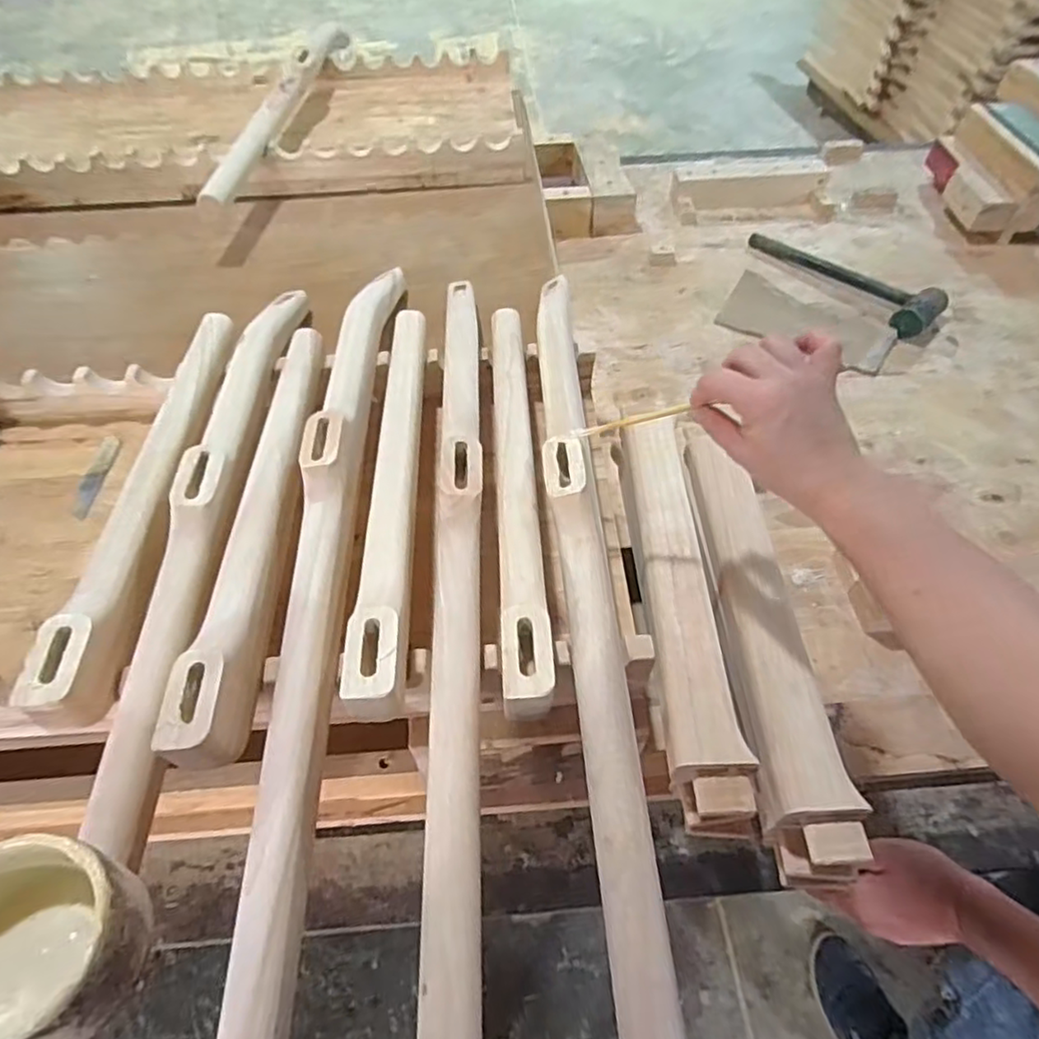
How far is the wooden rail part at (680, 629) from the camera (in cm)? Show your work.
Edges: (630, 428), (730, 835)
Real size across the line of sight ≈ 37.1 cm
Size in the image = √((730 - 630)² + (835 - 428)²) = 419 px
Focal length ≈ 660 px
Depth = focal length · real size / size in the image = 660 · 37.1 / 419 = 58.4 cm
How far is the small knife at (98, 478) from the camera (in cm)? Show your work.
Edges: (115, 436), (75, 516)
Real size across the line of sight ≈ 8.7 cm
Size in the image = √((115 - 75)² + (516 - 436)²) = 89 px
Depth = focal length · real size / size in the image = 660 · 8.7 / 89 = 64.5 cm
